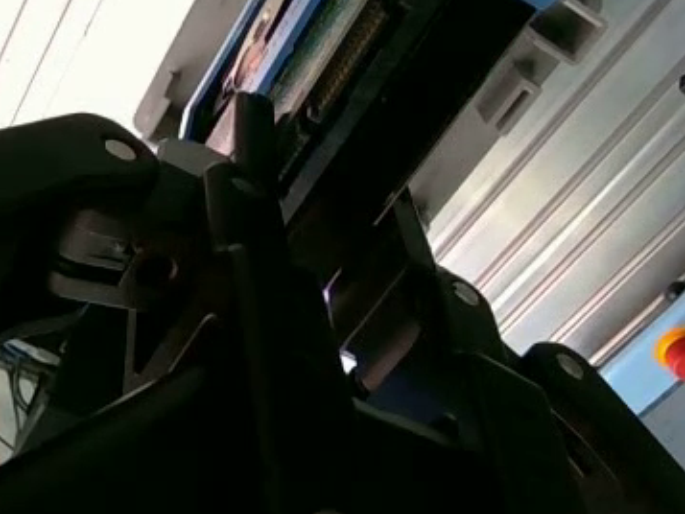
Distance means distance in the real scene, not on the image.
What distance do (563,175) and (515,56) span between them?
0.095 metres

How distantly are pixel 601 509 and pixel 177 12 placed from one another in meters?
0.406

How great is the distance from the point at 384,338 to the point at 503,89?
0.362m

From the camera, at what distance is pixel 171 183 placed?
113mm

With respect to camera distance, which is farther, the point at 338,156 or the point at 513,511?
the point at 338,156

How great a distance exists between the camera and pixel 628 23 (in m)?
0.468

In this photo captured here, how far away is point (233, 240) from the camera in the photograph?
0.099m

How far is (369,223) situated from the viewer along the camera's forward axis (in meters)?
0.146

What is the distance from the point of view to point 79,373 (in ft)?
4.185

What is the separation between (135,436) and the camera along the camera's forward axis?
7.3cm

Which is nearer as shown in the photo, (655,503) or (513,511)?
(513,511)

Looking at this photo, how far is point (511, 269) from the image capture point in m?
0.559

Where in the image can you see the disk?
[329,4]

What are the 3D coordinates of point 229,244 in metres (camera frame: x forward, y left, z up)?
(0.099, 0.015, 0.002)

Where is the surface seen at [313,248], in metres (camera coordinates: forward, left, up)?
(0.147, 0.006, 0.002)

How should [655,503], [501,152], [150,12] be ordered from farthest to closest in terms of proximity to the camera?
1. [501,152]
2. [150,12]
3. [655,503]

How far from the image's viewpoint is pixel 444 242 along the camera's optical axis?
542 mm

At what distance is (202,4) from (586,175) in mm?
273
